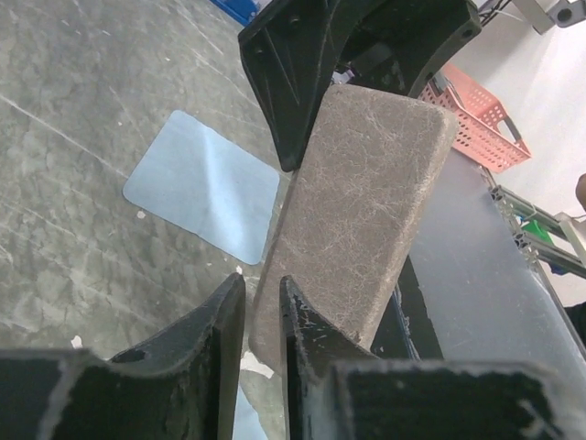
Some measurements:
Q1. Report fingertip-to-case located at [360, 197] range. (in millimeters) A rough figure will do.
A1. Around 63 millimetres.

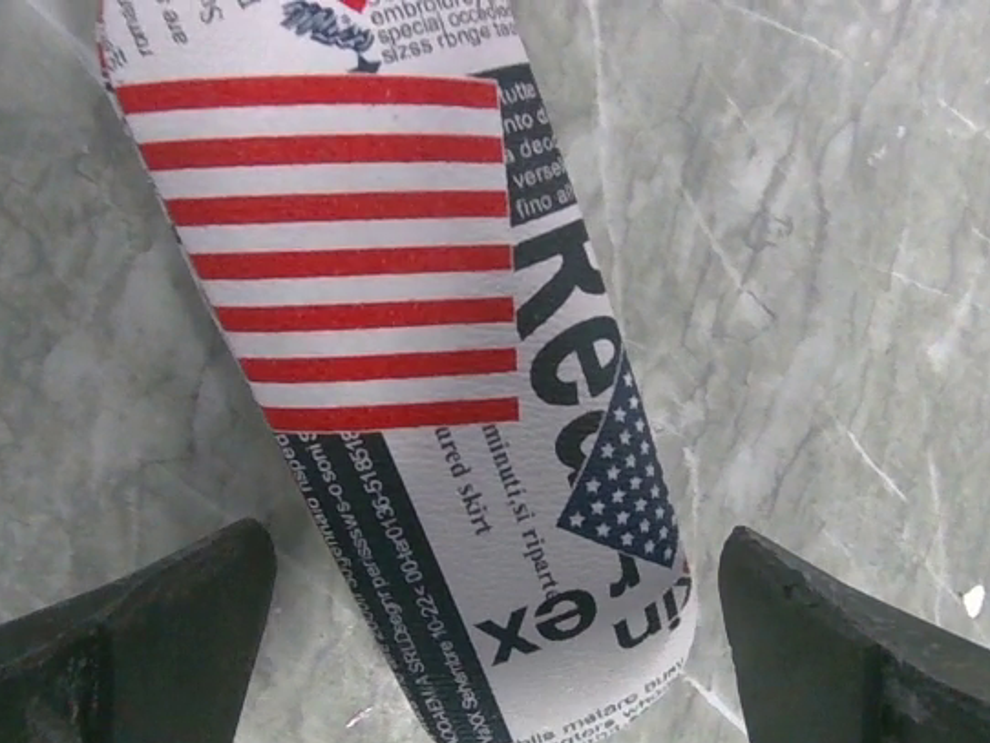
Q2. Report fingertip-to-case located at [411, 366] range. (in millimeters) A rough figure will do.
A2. Around 42 millimetres.

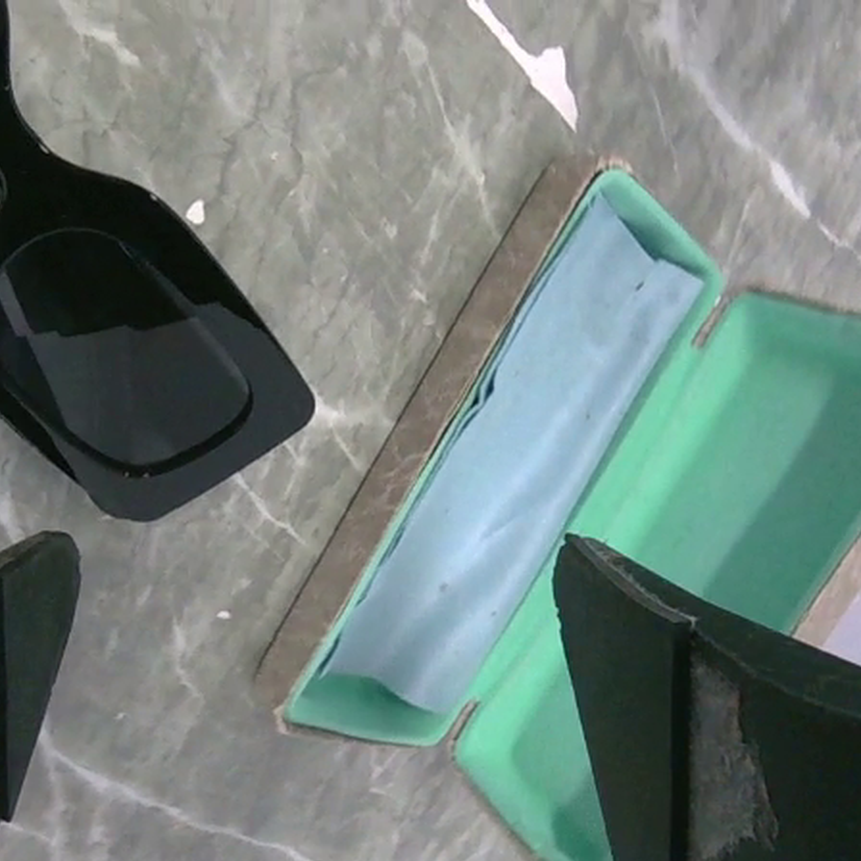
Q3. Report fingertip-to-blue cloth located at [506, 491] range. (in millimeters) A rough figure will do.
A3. Around 92 millimetres.

